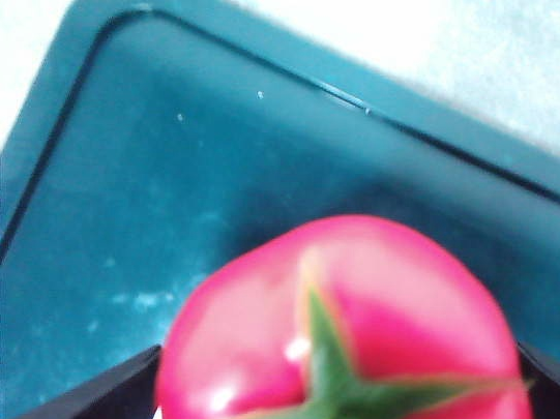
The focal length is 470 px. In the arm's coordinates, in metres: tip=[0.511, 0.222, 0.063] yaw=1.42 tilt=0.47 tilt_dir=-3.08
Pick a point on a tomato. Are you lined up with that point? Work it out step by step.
Tomato: at (343, 362)
Going straight down, the gripper lands at: (342, 358)
Gap right in the picture ≈ 0.004 m
Gap up in the picture ≈ 0.007 m
Picture right, in the arm's axes = (cos(yaw), sin(yaw)) = (cos(1.42), sin(1.42)) = (0.150, 0.989)
Picture up, in the arm's axes = (-sin(yaw), cos(yaw)) = (-0.989, 0.150)
Move = gap right × picture right + gap up × picture up = 0.004 × (0.150, 0.989) + 0.007 × (-0.989, 0.150) = (-0.006, 0.005) m
Goal = tip + move = (0.511, 0.222) + (-0.006, 0.005) = (0.505, 0.227) m
Length of the move = √((-0.006)² + 0.005²) = 0.008 m
Lined up (within 0.02 m)? 0.008 < 0.02, so yes
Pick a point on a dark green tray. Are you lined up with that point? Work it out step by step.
Dark green tray: at (183, 131)
Going straight down, the gripper lands at: (342, 358)
Gap right in the picture ≈ -0.049 m
Gap up in the picture ≈ 0.064 m
Picture right, in the arm's axes = (cos(yaw), sin(yaw)) = (cos(1.42), sin(1.42)) = (0.150, 0.989)
Picture up, in the arm's axes = (-sin(yaw), cos(yaw)) = (-0.989, 0.150)
Move = gap right × picture right + gap up × picture up = -0.049 × (0.150, 0.989) + 0.064 × (-0.989, 0.150) = (-0.071, -0.039) m
Goal = tip + move = (0.511, 0.222) + (-0.071, -0.039) = (0.440, 0.183) m
Length of the move = √((-0.071)² + (-0.039)²) = 0.081 m
Lined up (within 0.02 m)? 0.081 ≥ 0.02, so no
